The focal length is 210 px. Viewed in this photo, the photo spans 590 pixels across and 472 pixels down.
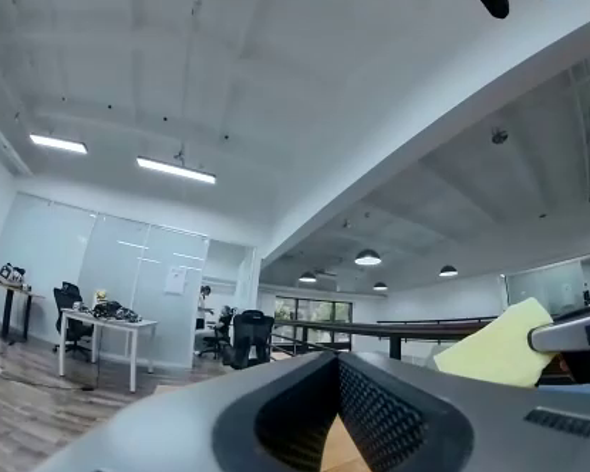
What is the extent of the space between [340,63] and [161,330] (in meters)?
4.623

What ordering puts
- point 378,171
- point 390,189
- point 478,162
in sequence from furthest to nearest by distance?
point 390,189 > point 478,162 > point 378,171

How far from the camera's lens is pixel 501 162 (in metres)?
2.539

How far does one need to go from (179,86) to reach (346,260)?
5.922 metres

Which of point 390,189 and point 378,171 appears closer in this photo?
point 378,171

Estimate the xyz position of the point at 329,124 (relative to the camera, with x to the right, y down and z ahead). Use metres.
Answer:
(0.425, -1.551, 2.771)

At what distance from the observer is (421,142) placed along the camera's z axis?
48.15 inches

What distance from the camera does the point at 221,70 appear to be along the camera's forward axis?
243.2 cm

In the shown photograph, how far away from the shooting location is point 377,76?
187.4cm

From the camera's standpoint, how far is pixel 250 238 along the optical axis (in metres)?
4.432

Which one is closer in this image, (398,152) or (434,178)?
(398,152)

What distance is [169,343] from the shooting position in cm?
320.9

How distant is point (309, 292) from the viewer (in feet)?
21.268

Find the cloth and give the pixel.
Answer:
[502, 356]

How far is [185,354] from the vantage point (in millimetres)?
3252

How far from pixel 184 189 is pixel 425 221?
5490mm

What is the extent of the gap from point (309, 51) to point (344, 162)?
1476mm

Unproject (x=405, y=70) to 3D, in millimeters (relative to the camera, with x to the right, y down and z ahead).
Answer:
(898, -1490, 1462)
